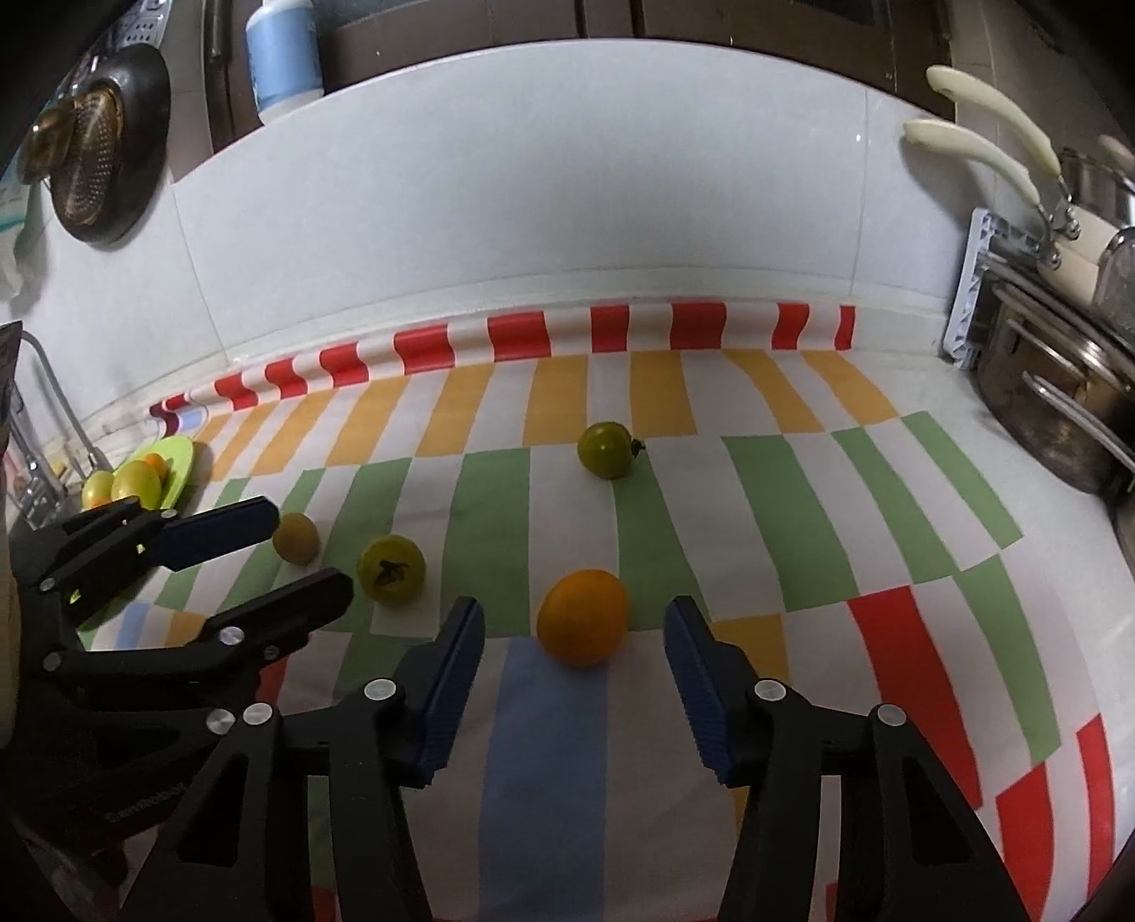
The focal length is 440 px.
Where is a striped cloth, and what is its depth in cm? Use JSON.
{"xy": [833, 532], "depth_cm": 18.3}
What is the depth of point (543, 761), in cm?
12.5
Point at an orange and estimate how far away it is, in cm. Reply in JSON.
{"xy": [585, 613], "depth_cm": 13.9}
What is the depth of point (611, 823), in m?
0.107
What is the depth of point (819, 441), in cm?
23.2
